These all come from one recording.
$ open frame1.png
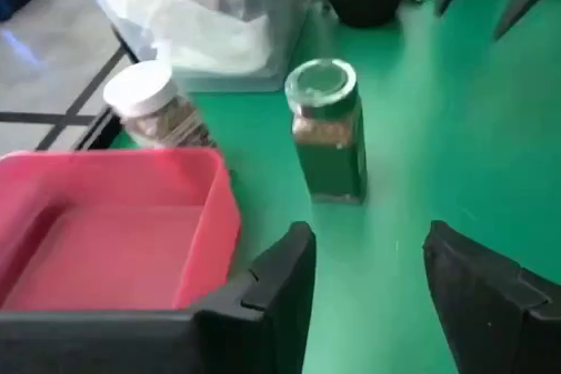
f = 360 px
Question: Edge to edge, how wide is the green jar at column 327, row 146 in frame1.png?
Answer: Approximately 4.5 cm.

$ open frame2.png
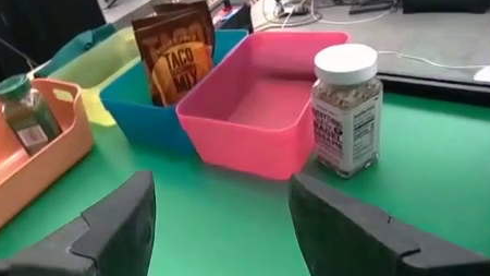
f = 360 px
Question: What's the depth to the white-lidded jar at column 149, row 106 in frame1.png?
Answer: I'd say 23.2 cm.

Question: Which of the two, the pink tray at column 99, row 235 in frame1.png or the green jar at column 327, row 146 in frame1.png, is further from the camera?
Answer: The pink tray, I'd say.

